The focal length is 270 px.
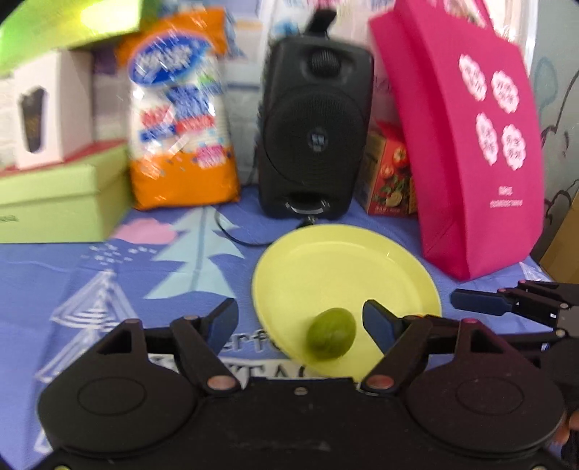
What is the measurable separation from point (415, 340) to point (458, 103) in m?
0.311

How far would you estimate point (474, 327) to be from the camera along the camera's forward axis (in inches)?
3.10

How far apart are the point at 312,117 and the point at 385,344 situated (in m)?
0.246

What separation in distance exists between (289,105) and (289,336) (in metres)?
0.229

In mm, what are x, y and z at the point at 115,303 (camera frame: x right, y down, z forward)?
(-169, 61, 203)

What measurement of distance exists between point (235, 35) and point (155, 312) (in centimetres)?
36.5

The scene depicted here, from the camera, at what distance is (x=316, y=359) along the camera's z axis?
0.625ft

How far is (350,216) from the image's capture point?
0.370 metres

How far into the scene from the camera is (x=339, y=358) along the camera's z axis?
0.200 metres

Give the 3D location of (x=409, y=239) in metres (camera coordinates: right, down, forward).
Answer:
(0.149, 0.002, 0.346)

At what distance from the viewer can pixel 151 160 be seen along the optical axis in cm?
28.3

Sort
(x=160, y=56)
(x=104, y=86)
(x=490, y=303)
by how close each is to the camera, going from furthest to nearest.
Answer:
(x=104, y=86), (x=160, y=56), (x=490, y=303)

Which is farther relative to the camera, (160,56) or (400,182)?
(400,182)

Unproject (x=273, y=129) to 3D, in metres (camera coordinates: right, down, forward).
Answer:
(-0.028, -0.119, 0.279)

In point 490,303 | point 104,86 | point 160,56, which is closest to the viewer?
point 490,303

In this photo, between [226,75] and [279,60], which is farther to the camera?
[226,75]

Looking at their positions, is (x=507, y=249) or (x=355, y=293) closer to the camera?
(x=355, y=293)

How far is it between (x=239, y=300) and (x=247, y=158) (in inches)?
10.20

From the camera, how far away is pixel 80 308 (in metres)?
0.183

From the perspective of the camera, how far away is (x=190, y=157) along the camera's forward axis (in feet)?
0.989

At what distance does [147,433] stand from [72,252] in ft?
0.990

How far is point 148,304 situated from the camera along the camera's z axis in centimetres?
21.1

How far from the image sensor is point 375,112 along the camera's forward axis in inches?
15.96
